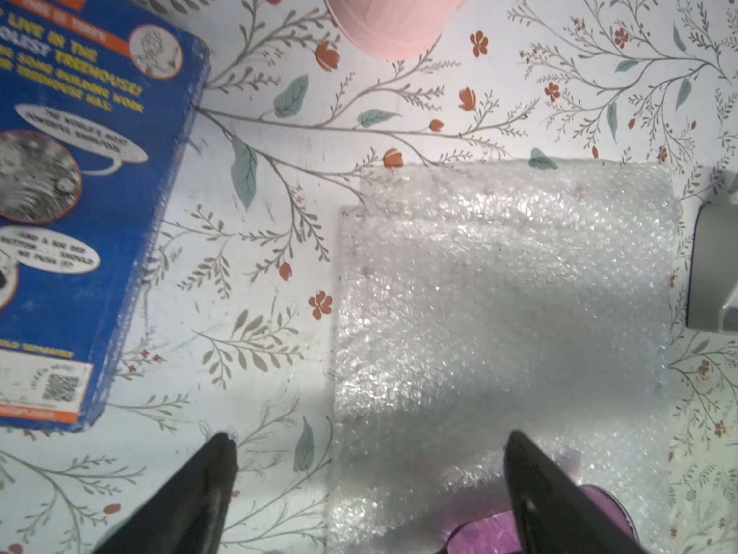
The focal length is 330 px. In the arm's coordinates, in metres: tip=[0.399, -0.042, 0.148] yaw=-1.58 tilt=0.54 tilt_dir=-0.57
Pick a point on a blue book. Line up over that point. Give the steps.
Blue book: pixel (22, 196)
Spot straight below the gripper: (307, 340)
Gap right in the picture ≈ -0.131 m
Gap up in the picture ≈ 0.077 m
Picture right, in the arm's axes = (cos(yaw), sin(yaw)) = (cos(-1.58), sin(-1.58)) = (-0.009, -1.000)
Picture up, in the arm's axes = (-sin(yaw), cos(yaw)) = (1.000, -0.009)
Move = gap right × picture right + gap up × picture up = -0.131 × (-0.009, -1.000) + 0.077 × (1.000, -0.009) = (0.078, 0.130) m
Goal = tip + move = (0.399, -0.042) + (0.078, 0.130) = (0.477, 0.088) m
Length of the move = √(0.078² + 0.130²) = 0.152 m
Lined up to begin with (within 0.02 m)? 0.152 ≥ 0.02, so no
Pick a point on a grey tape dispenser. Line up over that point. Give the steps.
Grey tape dispenser: pixel (736, 268)
Spot straight below the gripper: (307, 340)
Gap right in the picture ≈ 0.386 m
Gap up in the picture ≈ 0.041 m
Picture right, in the arm's axes = (cos(yaw), sin(yaw)) = (cos(-1.58), sin(-1.58)) = (-0.009, -1.000)
Picture up, in the arm's axes = (-sin(yaw), cos(yaw)) = (1.000, -0.009)
Move = gap right × picture right + gap up × picture up = 0.386 × (-0.009, -1.000) + 0.041 × (1.000, -0.009) = (0.038, -0.386) m
Goal = tip + move = (0.399, -0.042) + (0.038, -0.386) = (0.437, -0.428) m
Length of the move = √(0.038² + (-0.386)²) = 0.388 m
Lined up to begin with (within 0.02 m)? 0.388 ≥ 0.02, so no
